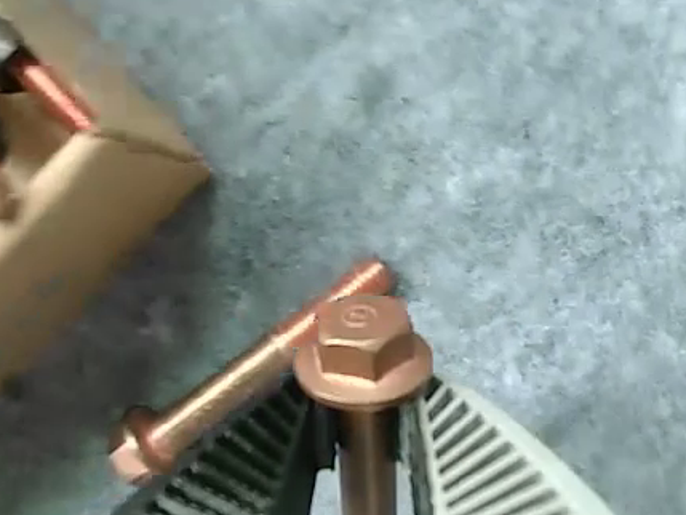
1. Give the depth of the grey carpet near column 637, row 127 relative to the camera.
15.1 cm
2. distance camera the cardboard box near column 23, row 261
13.0 cm
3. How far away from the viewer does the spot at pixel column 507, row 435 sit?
10.4 cm
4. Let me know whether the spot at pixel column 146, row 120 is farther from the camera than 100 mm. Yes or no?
yes
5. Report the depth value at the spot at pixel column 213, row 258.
16.9 cm
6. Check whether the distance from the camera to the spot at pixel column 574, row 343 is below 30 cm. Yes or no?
yes
